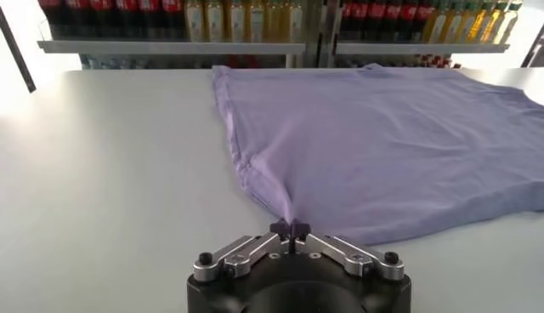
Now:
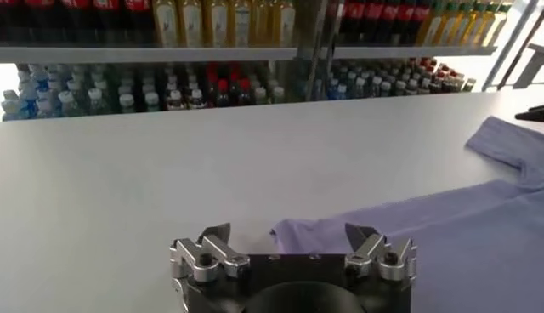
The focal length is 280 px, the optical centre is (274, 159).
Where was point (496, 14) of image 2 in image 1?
[506, 13]
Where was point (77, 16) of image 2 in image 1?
[127, 16]
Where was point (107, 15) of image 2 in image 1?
[149, 15]
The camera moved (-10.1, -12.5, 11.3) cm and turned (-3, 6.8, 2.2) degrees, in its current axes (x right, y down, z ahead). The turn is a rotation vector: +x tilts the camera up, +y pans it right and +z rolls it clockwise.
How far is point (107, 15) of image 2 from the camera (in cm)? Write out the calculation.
Same point in image 1: (149, 15)
Lens distortion: small
Corrected for the turn = (149, 15) rotated by (3, -6.8, -2.2) degrees = (96, -8)
Disparity in y = -8 - 15 = -23 px
Pixels from centre = -8 - 159 = -167 px
Depth = (focal length × move down - pixels from centre × move ahead) / disparity = (280 × (-12.5) - (-167) × 11.3) / (-23) = (-3500 - (-1887.1)) / (-23) = -1612.9 / (-23) = 70.1 cm
